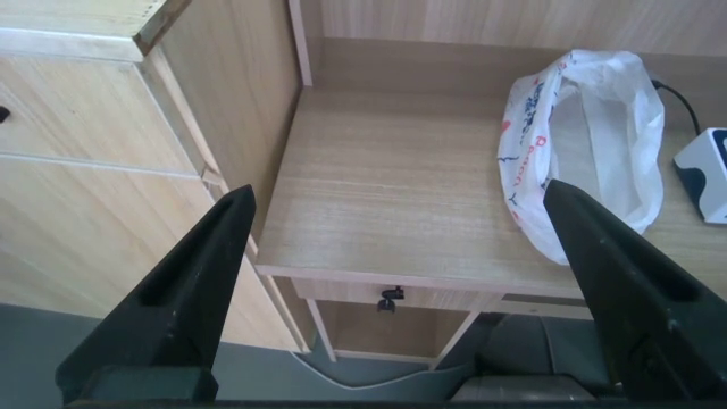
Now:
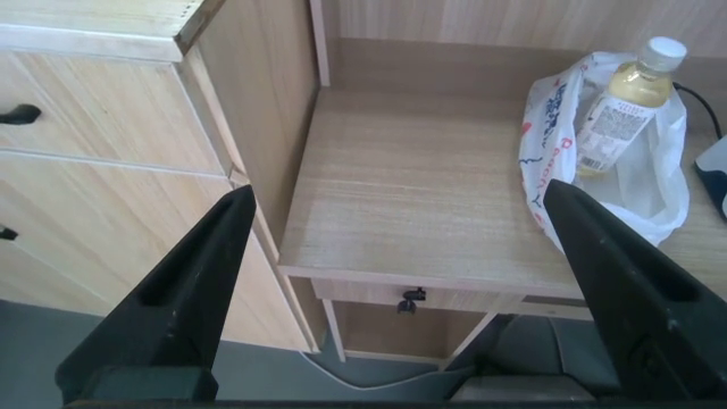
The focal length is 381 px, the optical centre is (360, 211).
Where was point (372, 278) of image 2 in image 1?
[349, 277]
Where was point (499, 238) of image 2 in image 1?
[477, 236]
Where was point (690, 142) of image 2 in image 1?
[667, 140]
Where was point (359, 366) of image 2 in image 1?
[350, 366]
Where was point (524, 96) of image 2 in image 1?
[506, 94]
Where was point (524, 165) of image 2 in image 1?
[502, 163]
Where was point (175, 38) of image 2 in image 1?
[134, 38]
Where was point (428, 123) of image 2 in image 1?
[410, 122]
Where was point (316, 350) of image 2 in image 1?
[306, 350]
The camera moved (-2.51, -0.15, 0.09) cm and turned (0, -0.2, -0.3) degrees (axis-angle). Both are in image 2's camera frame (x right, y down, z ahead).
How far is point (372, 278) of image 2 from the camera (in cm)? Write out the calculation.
Same point in image 1: (349, 277)
Lens distortion: small
Without the rotation = (349, 277) rotated by (0, 0.2, 0.3) degrees = (350, 277)
Parallax in x = 350 - 372 = -22 px
Pixels from centre = 350 - 360 = -10 px
Depth = (focal length * move right - pixels from centre * move ahead) / parallax = (381 * (-2.51) - (-10) * 0.09) / (-22) = (-956.31 - (-0.9)) / (-22) = -955.41 / (-22) = 43.4 cm
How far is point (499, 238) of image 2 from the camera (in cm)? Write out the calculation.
Same point in image 1: (477, 236)
Lens distortion: small
Without the rotation = (477, 236) rotated by (0, 0.2, 0.3) degrees = (478, 237)
Parallax in x = 478 - 499 = -21 px
Pixels from centre = 478 - 360 = 118 px
Depth = (focal length * move right - pixels from centre * move ahead) / parallax = (381 * (-2.51) - 118 * 0.09) / (-21) = (-956.31 - 10.62) / (-21) = -966.93 / (-21) = 46.0 cm
